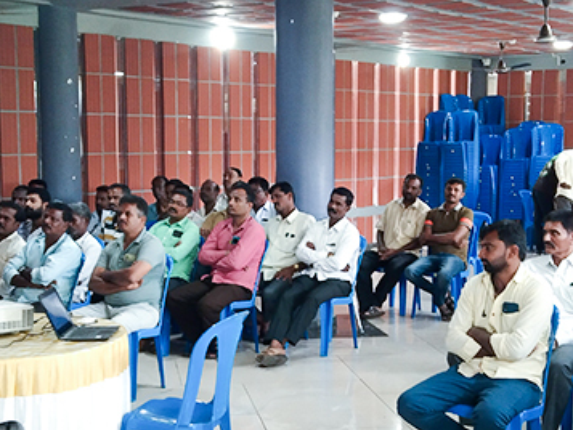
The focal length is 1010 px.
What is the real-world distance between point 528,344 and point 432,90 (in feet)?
46.0

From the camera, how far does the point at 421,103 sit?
712 inches

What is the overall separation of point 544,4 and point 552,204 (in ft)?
10.8

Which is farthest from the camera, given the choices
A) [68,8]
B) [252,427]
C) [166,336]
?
[68,8]

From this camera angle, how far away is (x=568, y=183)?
12.3 meters

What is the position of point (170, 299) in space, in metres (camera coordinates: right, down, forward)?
(-0.88, 0.64, 7.66)

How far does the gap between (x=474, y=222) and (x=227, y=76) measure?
519 centimetres

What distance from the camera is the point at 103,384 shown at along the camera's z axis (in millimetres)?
4362

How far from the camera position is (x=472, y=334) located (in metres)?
4.85

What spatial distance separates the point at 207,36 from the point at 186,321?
21.4ft

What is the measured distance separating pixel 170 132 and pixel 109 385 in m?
8.61

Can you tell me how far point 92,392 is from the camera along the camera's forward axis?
4.29 meters

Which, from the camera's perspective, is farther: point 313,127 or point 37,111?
point 37,111

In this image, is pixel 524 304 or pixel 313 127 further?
pixel 313 127

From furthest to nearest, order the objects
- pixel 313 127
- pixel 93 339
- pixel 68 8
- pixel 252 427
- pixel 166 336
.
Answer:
pixel 68 8 → pixel 313 127 → pixel 166 336 → pixel 252 427 → pixel 93 339

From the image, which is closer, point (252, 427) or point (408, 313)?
point (252, 427)

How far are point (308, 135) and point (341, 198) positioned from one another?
90 centimetres

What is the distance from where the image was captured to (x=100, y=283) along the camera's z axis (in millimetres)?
6521

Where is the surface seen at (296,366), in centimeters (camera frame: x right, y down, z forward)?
(7, 115, 760)

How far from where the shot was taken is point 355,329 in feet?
27.4

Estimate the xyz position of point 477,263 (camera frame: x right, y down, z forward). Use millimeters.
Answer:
(1835, 473, 9723)

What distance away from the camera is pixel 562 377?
514 centimetres

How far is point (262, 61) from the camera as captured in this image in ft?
47.3
